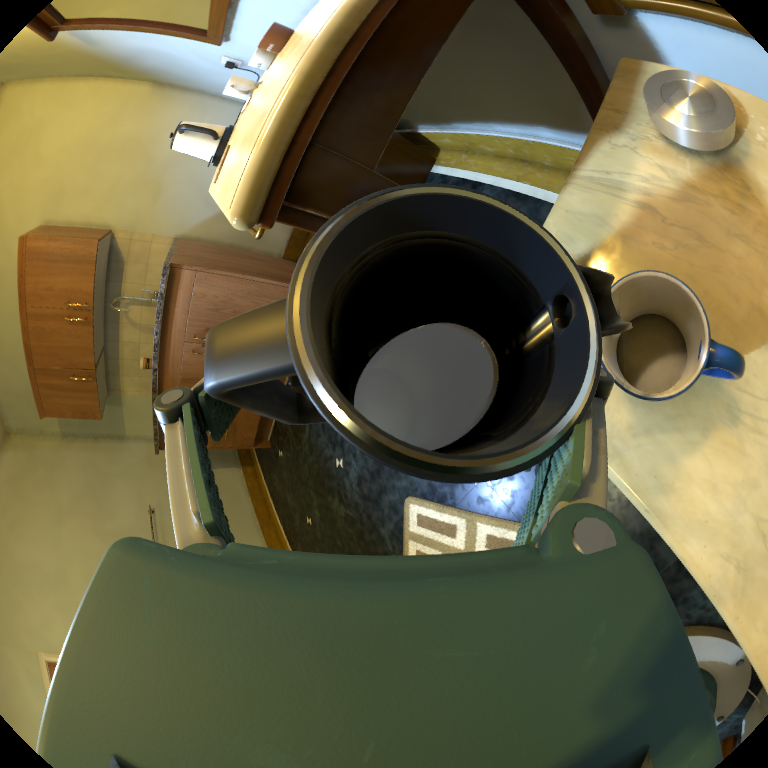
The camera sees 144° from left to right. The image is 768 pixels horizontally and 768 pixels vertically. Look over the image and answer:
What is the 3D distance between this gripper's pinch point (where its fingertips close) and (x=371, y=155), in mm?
157

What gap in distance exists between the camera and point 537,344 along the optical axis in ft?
0.391

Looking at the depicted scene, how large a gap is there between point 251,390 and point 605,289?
16.0 cm

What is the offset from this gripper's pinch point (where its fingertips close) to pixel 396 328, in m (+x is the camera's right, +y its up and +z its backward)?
(0.012, 0.027, -0.038)

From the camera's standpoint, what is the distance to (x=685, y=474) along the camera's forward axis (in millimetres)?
158

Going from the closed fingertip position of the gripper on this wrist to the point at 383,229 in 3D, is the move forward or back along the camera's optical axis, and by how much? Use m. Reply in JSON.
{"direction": "back", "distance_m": 0.071}

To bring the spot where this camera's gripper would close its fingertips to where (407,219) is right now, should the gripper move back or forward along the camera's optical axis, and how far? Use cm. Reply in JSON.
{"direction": "back", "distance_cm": 7.1}

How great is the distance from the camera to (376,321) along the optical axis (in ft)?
0.613

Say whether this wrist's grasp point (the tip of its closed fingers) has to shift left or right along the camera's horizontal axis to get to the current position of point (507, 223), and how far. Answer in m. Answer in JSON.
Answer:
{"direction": "right", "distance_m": 0.049}

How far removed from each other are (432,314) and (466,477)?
5.35 inches

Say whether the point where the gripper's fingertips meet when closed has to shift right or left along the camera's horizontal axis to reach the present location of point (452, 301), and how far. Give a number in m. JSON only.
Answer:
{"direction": "right", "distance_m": 0.042}

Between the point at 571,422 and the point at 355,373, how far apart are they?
0.582 ft

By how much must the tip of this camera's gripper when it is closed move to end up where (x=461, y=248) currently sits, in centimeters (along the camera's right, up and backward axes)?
(3.7, 4.8, 5.3)

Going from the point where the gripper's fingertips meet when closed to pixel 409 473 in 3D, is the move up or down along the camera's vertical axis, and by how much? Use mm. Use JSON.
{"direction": "down", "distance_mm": 34}

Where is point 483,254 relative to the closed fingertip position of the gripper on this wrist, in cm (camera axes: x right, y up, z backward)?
(4.6, 4.4, 5.6)

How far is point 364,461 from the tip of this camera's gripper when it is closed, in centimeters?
120.6

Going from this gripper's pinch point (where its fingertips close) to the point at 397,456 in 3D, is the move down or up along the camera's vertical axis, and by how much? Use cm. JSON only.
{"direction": "down", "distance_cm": 3.0}

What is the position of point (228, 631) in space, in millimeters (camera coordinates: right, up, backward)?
(-21, -33, -28)

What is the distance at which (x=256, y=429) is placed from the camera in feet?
6.767

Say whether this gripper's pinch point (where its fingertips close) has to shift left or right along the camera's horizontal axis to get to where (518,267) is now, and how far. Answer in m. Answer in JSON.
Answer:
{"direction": "right", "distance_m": 0.059}
